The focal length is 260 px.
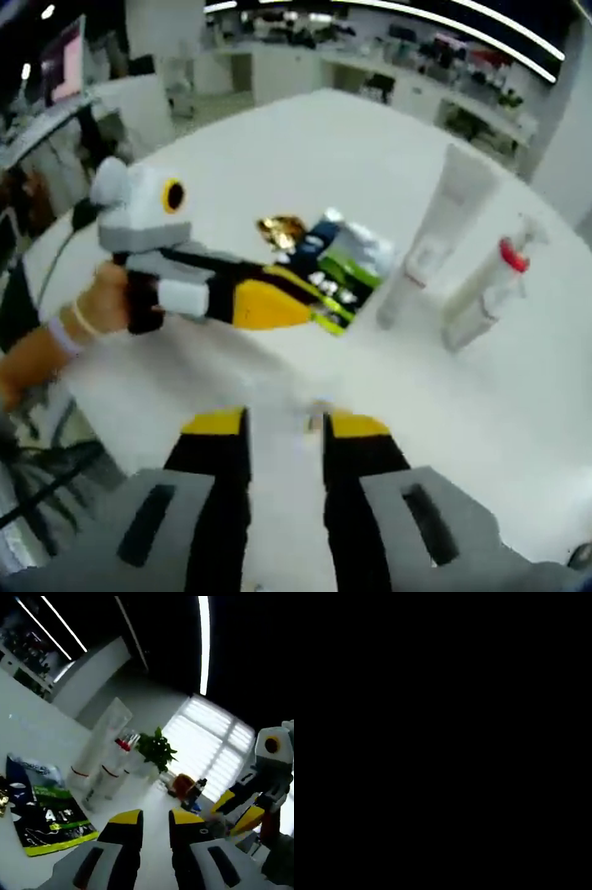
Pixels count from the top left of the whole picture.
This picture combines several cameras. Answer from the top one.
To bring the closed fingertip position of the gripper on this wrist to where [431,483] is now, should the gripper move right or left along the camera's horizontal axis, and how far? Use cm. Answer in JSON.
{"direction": "right", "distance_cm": 3.0}

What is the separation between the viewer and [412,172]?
48.9 centimetres

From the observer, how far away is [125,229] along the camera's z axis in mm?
163

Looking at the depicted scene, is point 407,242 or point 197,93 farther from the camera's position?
point 197,93

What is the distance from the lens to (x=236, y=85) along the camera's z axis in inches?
89.92

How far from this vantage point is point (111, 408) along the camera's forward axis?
0.222 m

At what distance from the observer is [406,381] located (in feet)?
0.866

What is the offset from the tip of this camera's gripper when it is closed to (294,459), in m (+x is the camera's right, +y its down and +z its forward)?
(-0.008, 0.103, 0.091)

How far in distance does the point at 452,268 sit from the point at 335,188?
0.236 m

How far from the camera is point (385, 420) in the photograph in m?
0.241

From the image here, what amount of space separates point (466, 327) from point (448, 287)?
99 millimetres

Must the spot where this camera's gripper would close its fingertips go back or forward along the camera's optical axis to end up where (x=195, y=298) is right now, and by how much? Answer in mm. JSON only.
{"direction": "forward", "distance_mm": 27}

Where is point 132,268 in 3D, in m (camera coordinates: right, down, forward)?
(-0.119, -0.020, 0.164)

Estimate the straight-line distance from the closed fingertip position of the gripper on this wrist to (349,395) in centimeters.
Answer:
14.4

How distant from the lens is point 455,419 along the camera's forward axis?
23.9cm

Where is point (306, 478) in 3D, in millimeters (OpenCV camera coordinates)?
(11, 177, 209)

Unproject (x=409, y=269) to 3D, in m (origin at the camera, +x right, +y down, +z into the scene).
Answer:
(0.116, -0.027, 0.248)

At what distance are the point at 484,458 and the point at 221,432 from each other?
0.327m

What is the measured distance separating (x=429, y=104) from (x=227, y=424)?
239.8cm

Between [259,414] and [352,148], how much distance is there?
55.7 centimetres

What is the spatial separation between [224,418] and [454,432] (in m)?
0.276

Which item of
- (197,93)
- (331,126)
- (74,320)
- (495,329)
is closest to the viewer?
(74,320)

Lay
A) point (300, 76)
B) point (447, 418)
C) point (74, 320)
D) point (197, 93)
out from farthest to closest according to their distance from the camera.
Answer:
point (197, 93)
point (300, 76)
point (447, 418)
point (74, 320)

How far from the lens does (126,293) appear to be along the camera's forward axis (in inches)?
6.86

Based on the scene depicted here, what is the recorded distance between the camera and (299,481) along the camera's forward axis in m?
0.207

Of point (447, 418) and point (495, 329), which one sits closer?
point (447, 418)

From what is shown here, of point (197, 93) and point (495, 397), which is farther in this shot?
point (197, 93)
